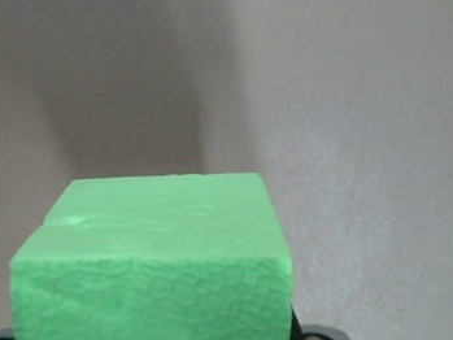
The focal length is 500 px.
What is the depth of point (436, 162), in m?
0.24
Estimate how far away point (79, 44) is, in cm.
24.4
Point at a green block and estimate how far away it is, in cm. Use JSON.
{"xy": [151, 280], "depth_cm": 10.7}
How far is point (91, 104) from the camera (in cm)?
24.6
